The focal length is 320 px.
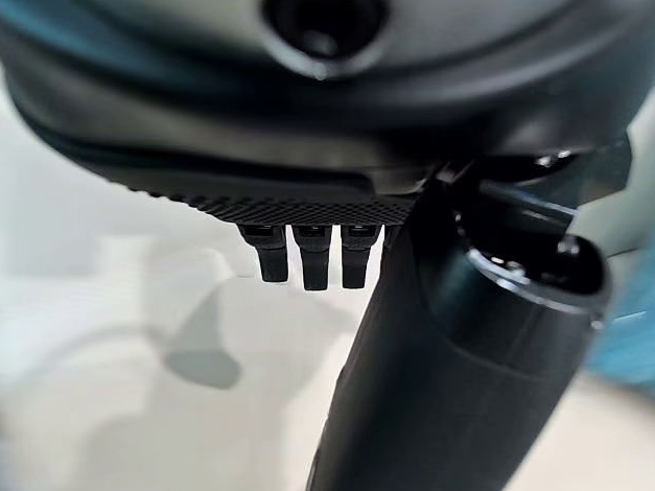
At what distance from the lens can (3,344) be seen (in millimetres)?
169

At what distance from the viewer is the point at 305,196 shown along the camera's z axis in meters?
0.07

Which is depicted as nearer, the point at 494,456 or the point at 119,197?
the point at 494,456

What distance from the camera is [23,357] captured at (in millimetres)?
171

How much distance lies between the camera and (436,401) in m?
0.06

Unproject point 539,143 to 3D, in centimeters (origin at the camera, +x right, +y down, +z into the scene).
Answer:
(3.5, -1.7, 5.1)

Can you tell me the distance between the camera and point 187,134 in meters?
0.05

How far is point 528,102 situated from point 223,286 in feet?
0.67

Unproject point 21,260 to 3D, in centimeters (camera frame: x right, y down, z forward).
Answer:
(-16.0, 0.8, 17.3)

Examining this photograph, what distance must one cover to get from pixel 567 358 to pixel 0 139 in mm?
257

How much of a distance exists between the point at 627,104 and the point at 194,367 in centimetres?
22.7

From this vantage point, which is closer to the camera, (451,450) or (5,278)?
(451,450)

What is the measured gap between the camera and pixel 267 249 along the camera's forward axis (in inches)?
5.74

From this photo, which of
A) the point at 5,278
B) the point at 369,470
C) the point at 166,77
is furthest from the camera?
the point at 5,278

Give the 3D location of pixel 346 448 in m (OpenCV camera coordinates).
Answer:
(0.005, 0.052, 0.079)

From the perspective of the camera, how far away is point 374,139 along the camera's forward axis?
0.05 metres

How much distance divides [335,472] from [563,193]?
0.09 meters

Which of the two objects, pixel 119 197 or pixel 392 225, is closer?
pixel 392 225

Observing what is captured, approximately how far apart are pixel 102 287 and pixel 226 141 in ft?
0.58

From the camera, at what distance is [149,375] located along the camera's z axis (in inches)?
7.55

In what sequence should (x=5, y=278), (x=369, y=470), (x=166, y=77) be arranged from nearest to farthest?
(x=166, y=77) < (x=369, y=470) < (x=5, y=278)

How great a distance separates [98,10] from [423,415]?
0.274 feet

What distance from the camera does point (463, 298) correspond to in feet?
0.17
